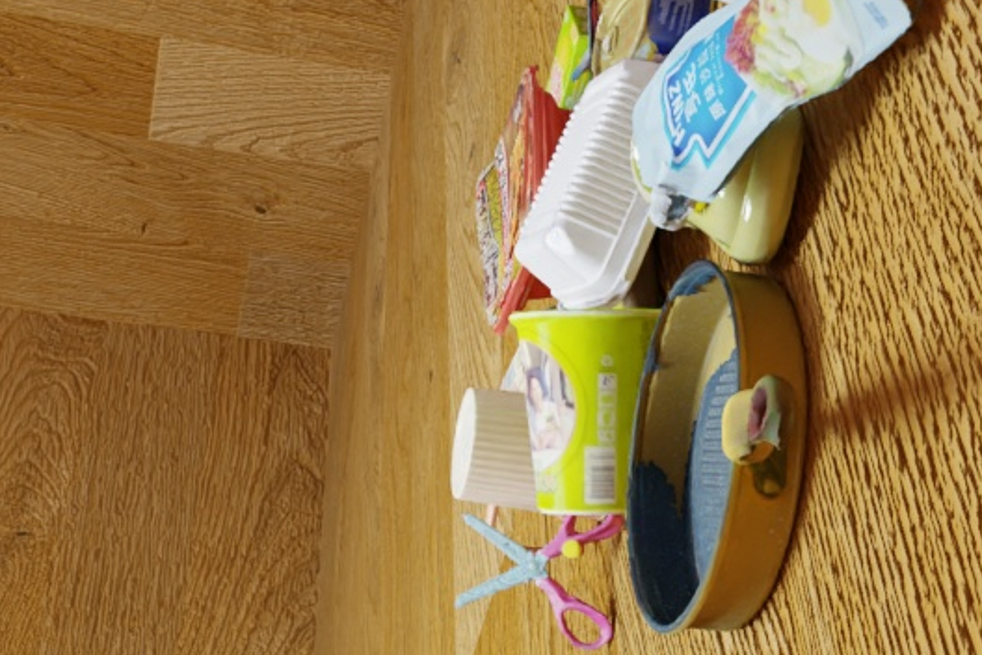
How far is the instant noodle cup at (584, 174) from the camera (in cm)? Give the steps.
Opposite edges: (658, 63), (557, 302)
Real size ≈ 16.8 cm
Size in the image = √((658 − 557)² + (302 − 63)²) = 259 px
Focal length ≈ 1710 px
Depth = focal length × real size / size in the image = 1710 × 16.8 / 259 = 110.9 cm
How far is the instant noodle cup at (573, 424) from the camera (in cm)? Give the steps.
Opposite edges: (582, 310), (582, 514)
Real size ≈ 12.6 cm
Size in the image = 514 − 310 = 204 px
Depth = focal length × real size / size in the image = 1710 × 12.6 / 204 = 105.6 cm
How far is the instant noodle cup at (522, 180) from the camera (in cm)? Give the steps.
Opposite edges: (534, 66), (500, 332)
Real size ≈ 21.8 cm
Size in the image = √((534 − 500)² + (332 − 66)²) = 268 px
Depth = focal length × real size / size in the image = 1710 × 21.8 / 268 = 139.1 cm
